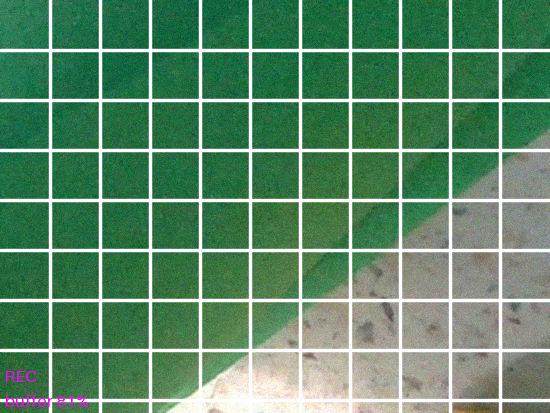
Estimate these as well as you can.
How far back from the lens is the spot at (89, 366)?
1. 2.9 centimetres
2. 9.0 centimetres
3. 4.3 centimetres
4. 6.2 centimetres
2
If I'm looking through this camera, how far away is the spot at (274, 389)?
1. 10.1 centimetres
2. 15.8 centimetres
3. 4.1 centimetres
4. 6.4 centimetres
1
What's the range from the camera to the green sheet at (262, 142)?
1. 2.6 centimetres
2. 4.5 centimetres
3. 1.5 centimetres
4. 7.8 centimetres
4
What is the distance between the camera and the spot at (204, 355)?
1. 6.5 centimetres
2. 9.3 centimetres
2
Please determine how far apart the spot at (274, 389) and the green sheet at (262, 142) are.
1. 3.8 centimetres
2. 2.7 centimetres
1
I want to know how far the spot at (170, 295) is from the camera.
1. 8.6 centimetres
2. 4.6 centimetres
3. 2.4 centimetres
1
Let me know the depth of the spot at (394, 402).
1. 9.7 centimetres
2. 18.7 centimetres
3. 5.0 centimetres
1
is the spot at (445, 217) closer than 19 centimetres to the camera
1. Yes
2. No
1
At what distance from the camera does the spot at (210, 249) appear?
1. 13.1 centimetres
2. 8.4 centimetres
2
